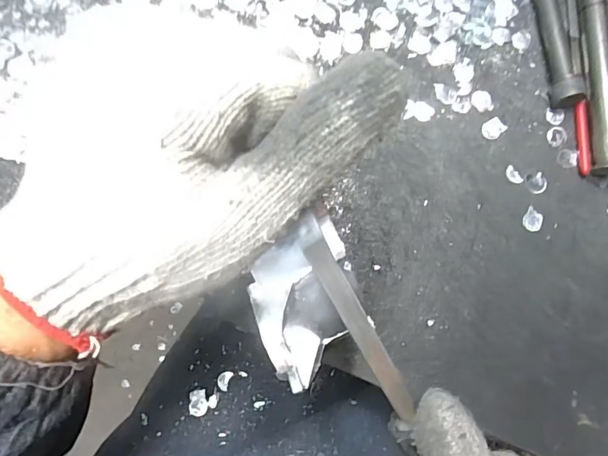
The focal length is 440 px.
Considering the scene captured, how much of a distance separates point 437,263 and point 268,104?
204mm

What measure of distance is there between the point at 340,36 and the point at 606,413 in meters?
0.334

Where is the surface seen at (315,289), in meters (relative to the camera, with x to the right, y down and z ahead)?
(0.006, 0.026, 0.180)

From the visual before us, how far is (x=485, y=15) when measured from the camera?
0.340m

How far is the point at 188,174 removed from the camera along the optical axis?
0.138 meters

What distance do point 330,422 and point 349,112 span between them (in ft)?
0.893

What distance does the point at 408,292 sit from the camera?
304mm

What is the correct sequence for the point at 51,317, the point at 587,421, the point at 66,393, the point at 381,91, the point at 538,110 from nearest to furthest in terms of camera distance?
the point at 381,91, the point at 51,317, the point at 66,393, the point at 587,421, the point at 538,110

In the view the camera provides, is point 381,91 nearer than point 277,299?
Yes

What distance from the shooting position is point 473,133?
32.5 cm

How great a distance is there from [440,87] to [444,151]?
0.049 metres

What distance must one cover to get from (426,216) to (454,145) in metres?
0.059

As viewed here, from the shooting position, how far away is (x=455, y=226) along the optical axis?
1.021 ft

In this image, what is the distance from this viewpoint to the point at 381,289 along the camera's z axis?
0.303 metres

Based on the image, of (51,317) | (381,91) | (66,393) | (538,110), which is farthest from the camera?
(538,110)

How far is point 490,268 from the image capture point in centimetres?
30.7

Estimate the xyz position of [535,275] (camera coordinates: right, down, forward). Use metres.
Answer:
(0.171, 0.035, 0.308)

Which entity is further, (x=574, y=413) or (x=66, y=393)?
(x=574, y=413)

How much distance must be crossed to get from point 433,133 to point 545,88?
98 mm

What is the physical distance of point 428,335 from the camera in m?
0.297

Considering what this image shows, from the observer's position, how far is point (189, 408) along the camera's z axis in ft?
1.155

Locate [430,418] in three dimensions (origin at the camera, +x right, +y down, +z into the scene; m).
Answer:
(0.050, 0.075, 0.165)

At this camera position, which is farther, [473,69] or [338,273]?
[473,69]
